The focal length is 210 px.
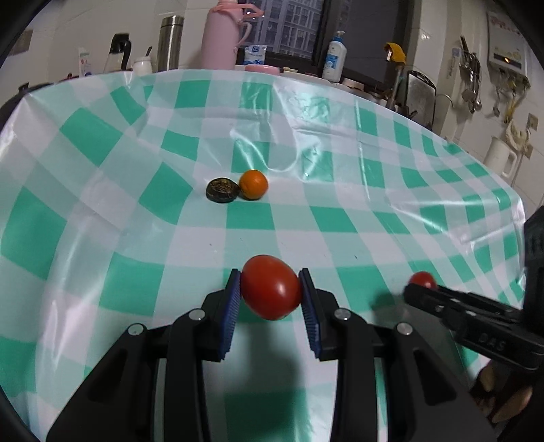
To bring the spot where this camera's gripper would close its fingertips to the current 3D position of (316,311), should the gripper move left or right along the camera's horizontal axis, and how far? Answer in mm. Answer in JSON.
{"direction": "right", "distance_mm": 19}

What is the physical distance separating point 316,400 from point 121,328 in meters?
0.16

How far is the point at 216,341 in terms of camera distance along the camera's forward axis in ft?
0.22

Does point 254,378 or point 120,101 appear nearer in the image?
point 254,378

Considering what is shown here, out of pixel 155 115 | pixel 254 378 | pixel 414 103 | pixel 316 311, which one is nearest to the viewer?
pixel 316 311

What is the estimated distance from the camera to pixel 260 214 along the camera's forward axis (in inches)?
10.33

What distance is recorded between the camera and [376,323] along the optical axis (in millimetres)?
161

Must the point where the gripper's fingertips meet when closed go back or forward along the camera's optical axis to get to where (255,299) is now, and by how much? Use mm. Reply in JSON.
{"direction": "back", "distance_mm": 24}

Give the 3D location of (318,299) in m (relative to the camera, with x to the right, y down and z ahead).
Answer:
(0.022, 0.035, 0.090)

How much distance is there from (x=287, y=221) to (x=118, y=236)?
0.635 feet

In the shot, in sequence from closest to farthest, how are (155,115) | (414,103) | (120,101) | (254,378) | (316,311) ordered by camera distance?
(316,311) < (254,378) < (120,101) < (155,115) < (414,103)

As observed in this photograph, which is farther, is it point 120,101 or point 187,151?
point 187,151

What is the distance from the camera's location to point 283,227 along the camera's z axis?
0.816 feet

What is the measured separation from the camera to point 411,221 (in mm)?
315

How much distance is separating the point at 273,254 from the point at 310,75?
977mm

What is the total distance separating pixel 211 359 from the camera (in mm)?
63

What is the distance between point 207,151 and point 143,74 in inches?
15.58

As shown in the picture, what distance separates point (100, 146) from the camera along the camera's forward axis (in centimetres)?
13.4

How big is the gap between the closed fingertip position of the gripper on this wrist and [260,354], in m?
0.06

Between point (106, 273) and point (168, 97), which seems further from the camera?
point (168, 97)

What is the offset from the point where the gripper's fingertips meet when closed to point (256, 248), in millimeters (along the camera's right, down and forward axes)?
(-15, -9, 85)

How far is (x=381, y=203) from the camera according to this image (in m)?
0.34

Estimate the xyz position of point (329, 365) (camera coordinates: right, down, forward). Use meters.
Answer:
(0.045, 0.109, 0.129)

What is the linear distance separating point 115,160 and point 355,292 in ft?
0.88

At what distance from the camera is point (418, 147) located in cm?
39.9

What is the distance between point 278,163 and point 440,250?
0.31 metres

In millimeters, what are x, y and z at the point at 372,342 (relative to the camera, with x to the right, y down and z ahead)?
(38, 44, 62)
